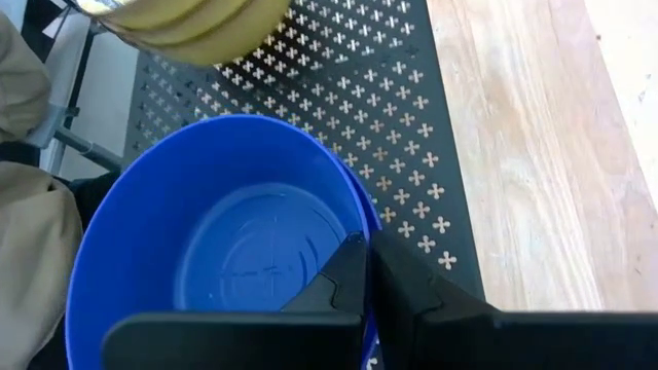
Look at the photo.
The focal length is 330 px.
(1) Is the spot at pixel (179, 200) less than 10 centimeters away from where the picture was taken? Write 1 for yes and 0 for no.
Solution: 0
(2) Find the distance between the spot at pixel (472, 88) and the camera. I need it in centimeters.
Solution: 31.2 centimeters
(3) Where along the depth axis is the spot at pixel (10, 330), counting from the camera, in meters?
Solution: 0.438 meters
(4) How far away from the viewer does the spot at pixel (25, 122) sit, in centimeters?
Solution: 54.4 centimeters
